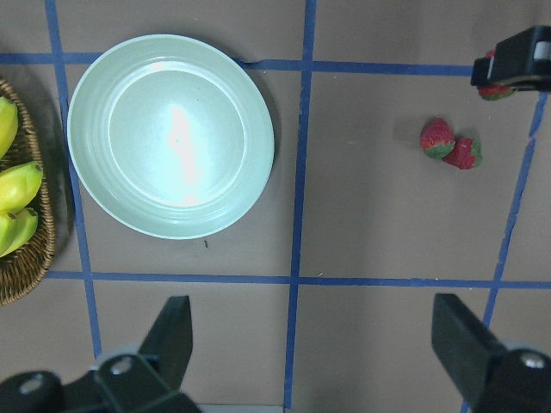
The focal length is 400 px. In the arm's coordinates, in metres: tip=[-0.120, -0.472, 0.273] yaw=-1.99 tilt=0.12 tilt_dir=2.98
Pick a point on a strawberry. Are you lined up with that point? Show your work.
Strawberry: pixel (436, 137)
Going straight down, the gripper lands at: (290, 158)
Offset right in the picture ≈ 0.141 m
Offset up in the picture ≈ 0.023 m
Picture right, in the arm's axes = (cos(yaw), sin(yaw)) = (cos(-1.99), sin(-1.99)) = (-0.407, -0.913)
Picture up, in the arm's axes = (-sin(yaw), cos(yaw)) = (0.913, -0.407)
Move = offset right · picture right + offset up · picture up = 0.141 · (-0.407, -0.913) + 0.023 · (0.913, -0.407) = (-0.036, -0.138) m
Target = tip + move = (-0.120, -0.472) + (-0.036, -0.138) = (-0.156, -0.610) m
Length of the move = √((-0.036)² + (-0.138)²) = 0.143 m
Lined up (within 0.02 m)? 0.143 ≥ 0.02, so no
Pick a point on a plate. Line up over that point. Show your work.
Plate: pixel (170, 131)
Going straight down, the gripper lands at: (290, 158)
Offset right in the picture ≈ -0.119 m
Offset up in the picture ≈ 0.032 m
Picture right, in the arm's axes = (cos(yaw), sin(yaw)) = (cos(-1.99), sin(-1.99)) = (-0.407, -0.913)
Picture up, in the arm's axes = (-sin(yaw), cos(yaw)) = (0.913, -0.407)
Move = offset right · picture right + offset up · picture up = -0.119 · (-0.407, -0.913) + 0.032 · (0.913, -0.407) = (0.078, 0.096) m
Target = tip + move = (-0.120, -0.472) + (0.078, 0.096) = (-0.042, -0.376) m
Length of the move = √(0.078² + 0.096²) = 0.124 m
Lined up to begin with (within 0.02 m)? 0.124 ≥ 0.02, so no
